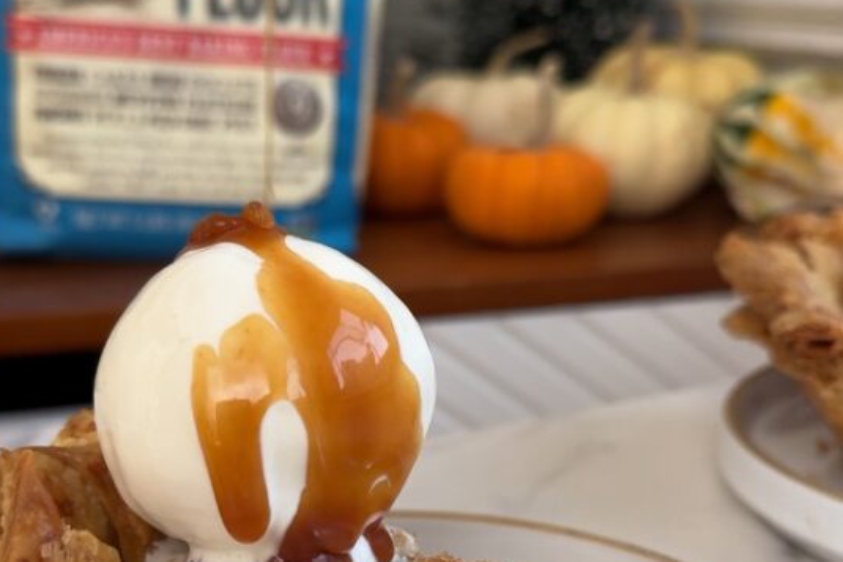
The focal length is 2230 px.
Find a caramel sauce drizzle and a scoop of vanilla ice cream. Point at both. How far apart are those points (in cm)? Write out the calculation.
Caramel sauce drizzle: at (345, 455), depth ~ 40.9 cm
Scoop of vanilla ice cream: at (166, 391), depth ~ 40.4 cm
Offset in the image plane ~ 3.4 cm
Depth offset = 40.9 - 40.4 = 0.5 cm
Distance = sqrt(offset in the image plane**2 + depth offset**2) = sqrt(3.4**2 + 0.5**2) = 3.4 cm
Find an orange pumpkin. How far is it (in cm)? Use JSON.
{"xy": [527, 186], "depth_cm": 92.2}
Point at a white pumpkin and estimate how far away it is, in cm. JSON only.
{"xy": [683, 68], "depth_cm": 101.0}
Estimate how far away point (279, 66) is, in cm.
87.8
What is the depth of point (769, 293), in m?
0.587
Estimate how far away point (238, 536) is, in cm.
40.9
